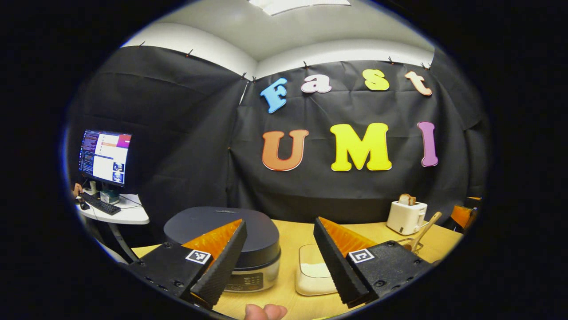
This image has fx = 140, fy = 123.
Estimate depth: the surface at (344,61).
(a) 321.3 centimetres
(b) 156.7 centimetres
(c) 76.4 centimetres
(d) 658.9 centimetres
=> (c) 76.4 centimetres
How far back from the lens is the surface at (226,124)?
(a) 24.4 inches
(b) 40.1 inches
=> (b) 40.1 inches
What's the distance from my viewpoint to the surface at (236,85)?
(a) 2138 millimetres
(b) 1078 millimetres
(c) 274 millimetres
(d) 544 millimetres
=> (b) 1078 millimetres
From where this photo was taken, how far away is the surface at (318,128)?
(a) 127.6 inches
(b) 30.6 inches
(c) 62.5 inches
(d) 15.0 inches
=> (b) 30.6 inches
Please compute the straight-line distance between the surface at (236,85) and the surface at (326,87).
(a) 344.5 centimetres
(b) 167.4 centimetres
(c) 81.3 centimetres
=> (c) 81.3 centimetres
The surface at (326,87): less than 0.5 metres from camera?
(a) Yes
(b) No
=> (b) No
